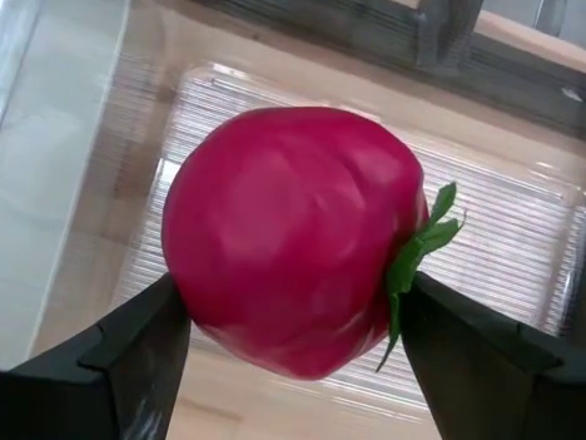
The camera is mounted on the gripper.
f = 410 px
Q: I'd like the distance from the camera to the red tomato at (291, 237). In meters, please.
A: Approximately 0.078m
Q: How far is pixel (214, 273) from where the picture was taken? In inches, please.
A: Approximately 3.2in
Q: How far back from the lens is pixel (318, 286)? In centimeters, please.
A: Approximately 7.9cm
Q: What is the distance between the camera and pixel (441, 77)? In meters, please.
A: Approximately 0.185m
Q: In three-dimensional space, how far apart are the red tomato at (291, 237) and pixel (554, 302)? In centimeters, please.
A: Approximately 18.3cm
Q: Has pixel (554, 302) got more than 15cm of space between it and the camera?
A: Yes
